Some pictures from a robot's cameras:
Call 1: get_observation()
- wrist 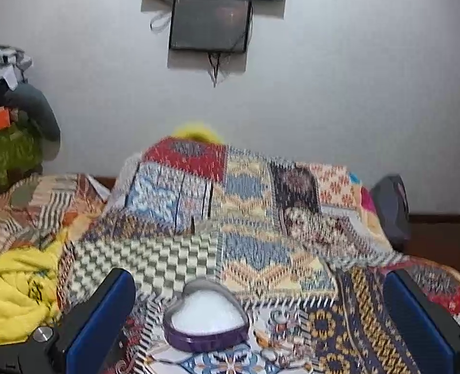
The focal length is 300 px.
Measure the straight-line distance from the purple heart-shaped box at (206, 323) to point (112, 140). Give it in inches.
Roughly 60.3 inches.
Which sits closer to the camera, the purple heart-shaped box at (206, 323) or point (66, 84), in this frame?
The purple heart-shaped box at (206, 323).
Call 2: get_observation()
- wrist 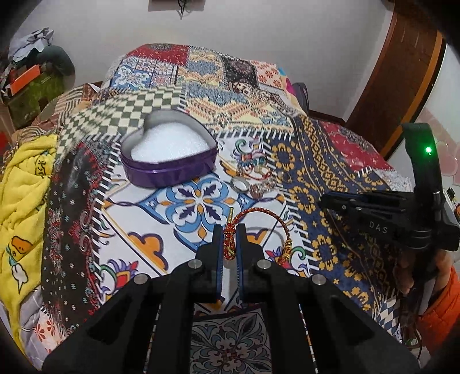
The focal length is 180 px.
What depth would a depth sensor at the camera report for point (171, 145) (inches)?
Roughly 7.0 inches.
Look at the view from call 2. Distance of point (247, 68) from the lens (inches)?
Roughly 24.1 inches.
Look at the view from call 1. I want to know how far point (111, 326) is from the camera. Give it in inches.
Roughly 3.6 inches.
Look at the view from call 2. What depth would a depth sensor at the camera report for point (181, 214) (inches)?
Roughly 5.9 inches.
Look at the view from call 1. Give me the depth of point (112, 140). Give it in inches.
Roughly 64.4 inches.
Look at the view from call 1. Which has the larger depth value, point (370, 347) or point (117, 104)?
Point (117, 104).
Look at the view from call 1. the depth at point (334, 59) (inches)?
Roughly 56.9 inches.
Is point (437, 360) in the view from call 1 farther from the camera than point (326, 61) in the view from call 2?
No.
